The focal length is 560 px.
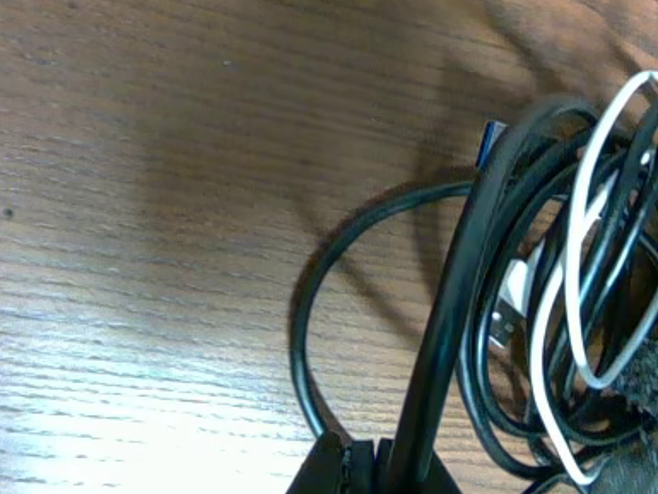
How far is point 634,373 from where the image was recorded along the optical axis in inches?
6.92

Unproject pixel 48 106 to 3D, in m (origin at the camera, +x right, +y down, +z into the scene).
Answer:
(-0.068, -0.034, 0.142)

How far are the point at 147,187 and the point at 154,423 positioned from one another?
0.208ft

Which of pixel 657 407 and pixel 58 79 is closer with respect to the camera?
pixel 58 79

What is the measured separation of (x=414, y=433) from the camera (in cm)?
7.6

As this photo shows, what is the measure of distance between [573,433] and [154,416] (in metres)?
0.128

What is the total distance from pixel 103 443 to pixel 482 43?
0.516 feet

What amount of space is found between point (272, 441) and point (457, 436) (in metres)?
0.060

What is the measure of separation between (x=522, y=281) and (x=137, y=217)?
11.1 cm

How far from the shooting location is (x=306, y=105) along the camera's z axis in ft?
0.513

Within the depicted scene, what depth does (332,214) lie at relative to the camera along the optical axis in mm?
160

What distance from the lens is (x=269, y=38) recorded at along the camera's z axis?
0.502 feet

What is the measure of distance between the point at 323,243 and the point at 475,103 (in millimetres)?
64

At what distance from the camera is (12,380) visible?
14.4cm

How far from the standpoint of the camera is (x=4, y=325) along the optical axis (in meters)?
0.142

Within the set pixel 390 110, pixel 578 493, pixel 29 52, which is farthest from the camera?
pixel 578 493

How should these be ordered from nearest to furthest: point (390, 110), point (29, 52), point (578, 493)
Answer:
1. point (29, 52)
2. point (390, 110)
3. point (578, 493)

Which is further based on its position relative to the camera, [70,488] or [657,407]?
[657,407]

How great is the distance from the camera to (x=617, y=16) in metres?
0.179

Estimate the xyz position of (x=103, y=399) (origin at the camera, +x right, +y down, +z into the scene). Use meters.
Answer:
(-0.059, 0.040, 0.149)

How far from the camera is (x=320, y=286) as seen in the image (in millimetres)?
160

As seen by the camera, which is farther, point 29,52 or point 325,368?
point 325,368

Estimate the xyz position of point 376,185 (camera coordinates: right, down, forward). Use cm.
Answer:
(1.4, -1.8, 16.3)
